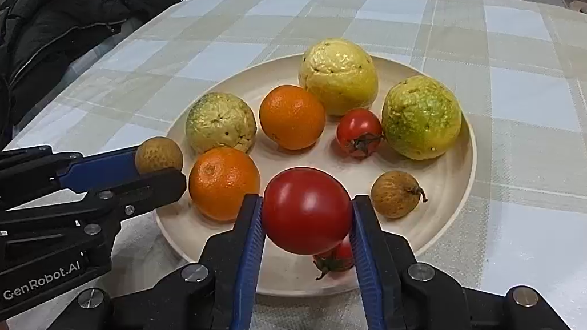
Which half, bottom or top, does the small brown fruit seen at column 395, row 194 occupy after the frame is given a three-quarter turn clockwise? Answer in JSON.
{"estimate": "top"}
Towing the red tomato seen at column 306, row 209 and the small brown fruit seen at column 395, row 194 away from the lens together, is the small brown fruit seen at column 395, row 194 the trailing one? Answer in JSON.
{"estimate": "no"}
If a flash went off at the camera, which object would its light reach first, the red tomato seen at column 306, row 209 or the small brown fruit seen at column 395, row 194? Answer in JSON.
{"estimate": "the red tomato"}
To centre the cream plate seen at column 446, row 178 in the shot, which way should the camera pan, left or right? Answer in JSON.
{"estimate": "right"}
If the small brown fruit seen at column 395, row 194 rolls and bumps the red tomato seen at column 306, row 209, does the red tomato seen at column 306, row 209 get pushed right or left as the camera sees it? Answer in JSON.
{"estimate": "left"}
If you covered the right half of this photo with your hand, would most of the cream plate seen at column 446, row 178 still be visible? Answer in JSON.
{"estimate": "no"}
